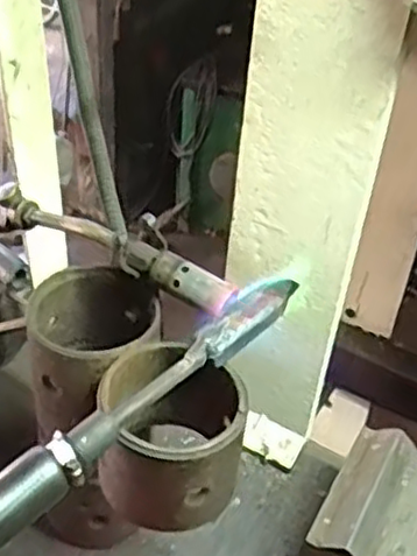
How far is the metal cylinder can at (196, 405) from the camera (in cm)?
47.1
